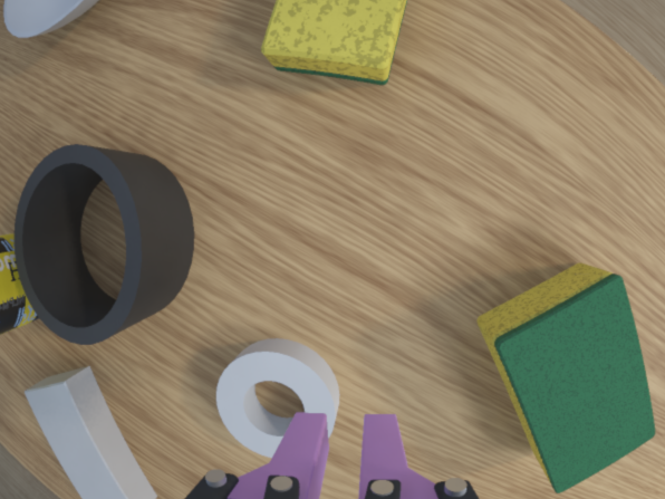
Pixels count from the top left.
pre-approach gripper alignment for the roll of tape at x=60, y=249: 16.9cm left, 5.0cm up
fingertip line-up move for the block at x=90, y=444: 17.1cm left, 7.0cm down
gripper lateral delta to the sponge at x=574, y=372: 9.5cm right
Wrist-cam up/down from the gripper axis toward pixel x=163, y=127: Up
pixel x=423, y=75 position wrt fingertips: 3.1cm right, 12.7cm up, 8.7cm forward
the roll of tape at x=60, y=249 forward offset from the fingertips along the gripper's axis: 7.0cm
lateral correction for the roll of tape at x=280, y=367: Left
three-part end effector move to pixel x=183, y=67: 9.4cm left, 14.3cm up, 8.9cm forward
